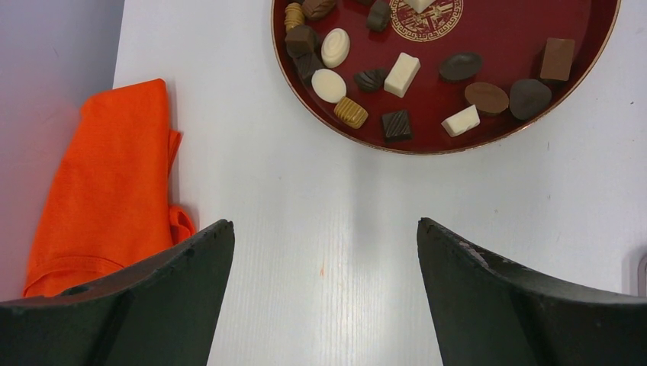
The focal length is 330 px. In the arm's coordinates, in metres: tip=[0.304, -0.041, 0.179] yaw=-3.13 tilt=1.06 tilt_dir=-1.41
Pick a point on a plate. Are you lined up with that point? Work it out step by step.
Plate: at (502, 30)
Going straight down, the gripper lands at: (370, 231)
Offset right in the picture ≈ 0.127 m
Offset up in the picture ≈ 0.182 m
Picture right, in the arm's axes = (cos(yaw), sin(yaw)) = (cos(-3.13), sin(-3.13)) = (-1.000, -0.012)
Picture up, in the arm's axes = (-sin(yaw), cos(yaw)) = (0.012, -1.000)
Move = offset right × picture right + offset up × picture up = 0.127 × (-1.000, -0.012) + 0.182 × (0.012, -1.000) = (-0.125, -0.184) m
Target = tip + move = (0.304, -0.041) + (-0.125, -0.184) = (0.179, -0.225) m
Distance to move = √((-0.125)² + (-0.184)²) = 0.222 m
Lined up (within 0.02 m)? 0.222 ≥ 0.02, so no
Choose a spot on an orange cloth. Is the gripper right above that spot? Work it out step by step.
Orange cloth: at (108, 224)
Going straight down, the gripper lands at: (370, 231)
Offset right in the picture ≈ -0.280 m
Offset up in the picture ≈ 0.009 m
Picture right, in the arm's axes = (cos(yaw), sin(yaw)) = (cos(-3.13), sin(-3.13)) = (-1.000, -0.012)
Picture up, in the arm's axes = (-sin(yaw), cos(yaw)) = (0.012, -1.000)
Move = offset right × picture right + offset up × picture up = -0.280 × (-1.000, -0.012) + 0.009 × (0.012, -1.000) = (0.280, -0.006) m
Target = tip + move = (0.304, -0.041) + (0.280, -0.006) = (0.584, -0.047) m
Distance to move = √(0.280² + (-0.006)²) = 0.280 m
Lined up (within 0.02 m)? 0.280 ≥ 0.02, so no
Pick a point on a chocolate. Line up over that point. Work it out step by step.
Chocolate: at (531, 94)
Going straight down, the gripper lands at: (370, 231)
Offset right in the picture ≈ 0.139 m
Offset up in the picture ≈ 0.110 m
Picture right, in the arm's axes = (cos(yaw), sin(yaw)) = (cos(-3.13), sin(-3.13)) = (-1.000, -0.012)
Picture up, in the arm's axes = (-sin(yaw), cos(yaw)) = (0.012, -1.000)
Move = offset right × picture right + offset up × picture up = 0.139 × (-1.000, -0.012) + 0.110 × (0.012, -1.000) = (-0.138, -0.112) m
Target = tip + move = (0.304, -0.041) + (-0.138, -0.112) = (0.166, -0.153) m
Distance to move = √((-0.138)² + (-0.112)²) = 0.178 m
Already lined up (within 0.02 m)? 0.178 ≥ 0.02, so no
